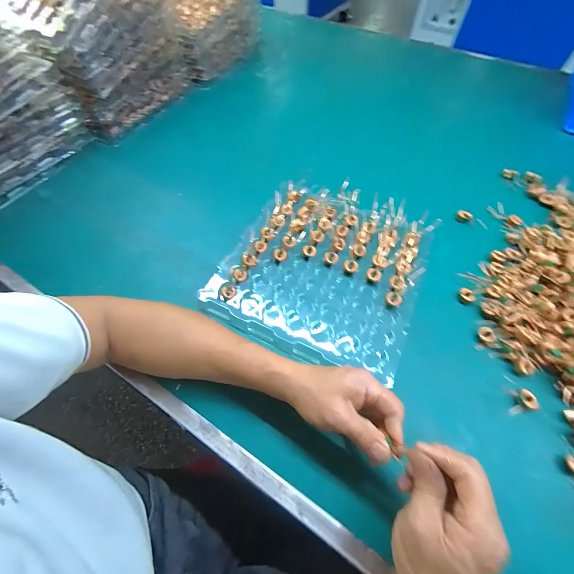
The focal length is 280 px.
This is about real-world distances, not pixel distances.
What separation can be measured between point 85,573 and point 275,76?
99.5cm

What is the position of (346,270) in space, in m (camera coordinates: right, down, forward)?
(0.093, -0.026, 0.430)

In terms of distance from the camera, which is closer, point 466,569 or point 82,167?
point 466,569

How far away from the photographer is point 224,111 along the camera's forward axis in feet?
2.439

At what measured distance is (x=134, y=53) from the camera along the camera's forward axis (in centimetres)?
58.1

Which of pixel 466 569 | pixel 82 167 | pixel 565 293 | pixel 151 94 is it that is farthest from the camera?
pixel 151 94

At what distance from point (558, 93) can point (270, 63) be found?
0.723 meters

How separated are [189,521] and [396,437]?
0.317 m

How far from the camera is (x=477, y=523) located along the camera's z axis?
0.196 meters

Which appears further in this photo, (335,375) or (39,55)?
(39,55)

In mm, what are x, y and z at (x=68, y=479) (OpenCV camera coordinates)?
(-193, 170, 243)

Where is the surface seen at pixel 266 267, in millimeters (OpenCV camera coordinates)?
(-33, -32, 437)

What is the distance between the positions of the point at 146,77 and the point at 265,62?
1.159 ft

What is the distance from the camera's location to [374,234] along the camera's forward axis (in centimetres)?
46.5

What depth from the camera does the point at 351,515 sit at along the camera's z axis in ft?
0.924

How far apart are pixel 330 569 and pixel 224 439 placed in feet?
0.658

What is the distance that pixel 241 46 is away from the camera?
0.784 meters

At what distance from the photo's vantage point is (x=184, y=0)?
2.325 ft

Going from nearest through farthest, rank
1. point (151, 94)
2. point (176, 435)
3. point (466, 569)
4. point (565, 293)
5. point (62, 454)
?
1. point (466, 569)
2. point (62, 454)
3. point (565, 293)
4. point (151, 94)
5. point (176, 435)

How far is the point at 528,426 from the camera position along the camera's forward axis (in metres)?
0.332

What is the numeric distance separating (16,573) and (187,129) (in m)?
0.800

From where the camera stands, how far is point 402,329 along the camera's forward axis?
38.3 centimetres
